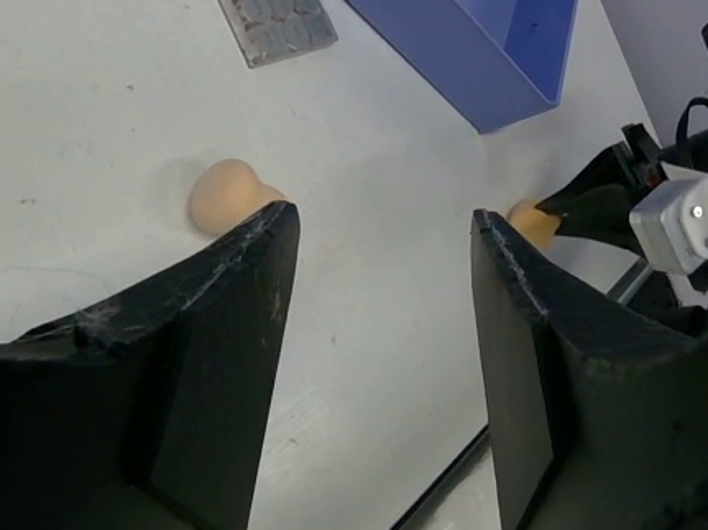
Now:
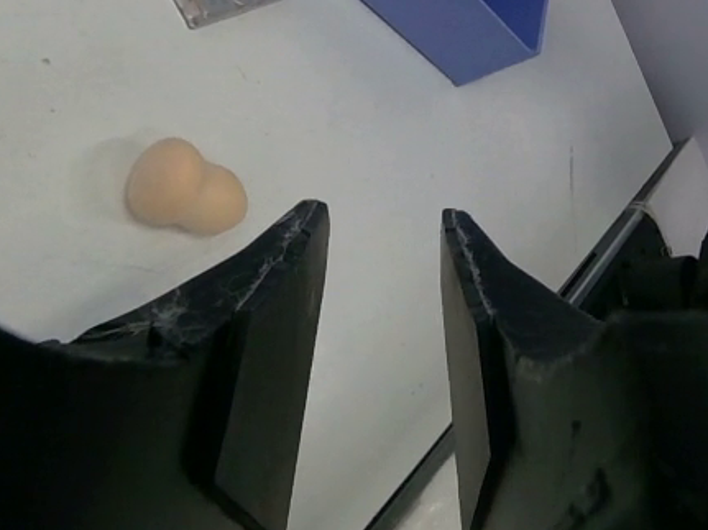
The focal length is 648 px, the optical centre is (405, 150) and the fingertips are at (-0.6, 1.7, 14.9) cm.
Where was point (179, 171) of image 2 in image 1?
[236, 189]
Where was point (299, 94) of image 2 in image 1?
[341, 130]
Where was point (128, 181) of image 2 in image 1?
[192, 194]
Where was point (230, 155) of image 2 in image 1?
[280, 178]
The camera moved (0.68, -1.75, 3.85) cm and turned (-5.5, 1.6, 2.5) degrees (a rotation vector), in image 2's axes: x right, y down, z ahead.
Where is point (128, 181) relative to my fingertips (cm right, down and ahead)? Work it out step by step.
Match in image 1: (192, 194)
Lens distortion: small
With the camera's turn undone = (192, 194) rotated by (5.5, -1.6, -2.5) degrees = (173, 142)
Shift in x = 173 - 128 = 45 px
Pixels from centre = 173 - 405 = -232 px
Depth = (focal length × move right - pixels from centre × move ahead) / shift = (648 × 0.68 - (-232) × 3.85) / 45 = (440.64 - (-893.2)) / 45 = 1333.84 / 45 = 29.6 cm
Right of the camera = (x - centre x) × depth / focal length = (128 - 405) × 29.6 / 648 = -12.7 cm
Down from the camera = (y - centre y) × depth / focal length = (181 - 150) × 29.6 / 648 = 1.4 cm
From the fingertips = (right, down, depth) - fingertips = (-12.7, 1.4, 29.6) - (-0.6, 1.7, 14.9) = (-12.1, -0.3, 14.7) cm
Between the fingers? no
